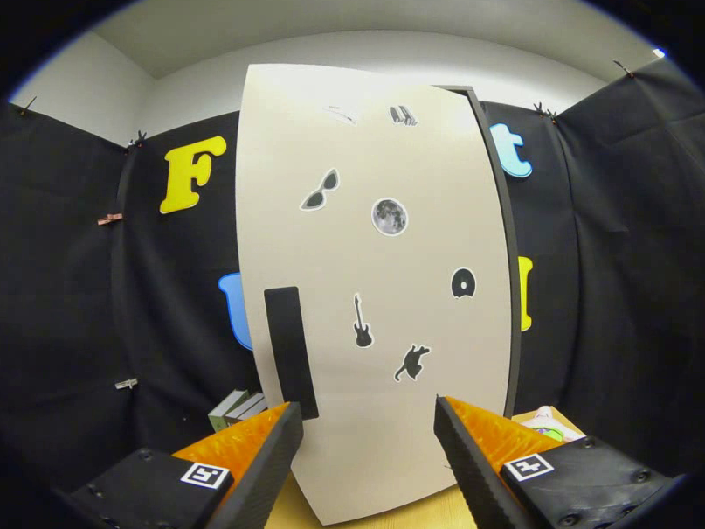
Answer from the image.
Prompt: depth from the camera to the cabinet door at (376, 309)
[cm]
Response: Roughly 29.5cm.

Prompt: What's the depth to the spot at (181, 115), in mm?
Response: Roughly 860mm.

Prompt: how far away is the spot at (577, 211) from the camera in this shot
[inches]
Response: Roughly 34.4in.

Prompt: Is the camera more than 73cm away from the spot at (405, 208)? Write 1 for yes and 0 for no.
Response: 0

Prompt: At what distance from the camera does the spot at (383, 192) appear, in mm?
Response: Roughly 307mm.

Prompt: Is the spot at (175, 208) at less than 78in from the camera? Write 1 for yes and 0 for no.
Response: 1

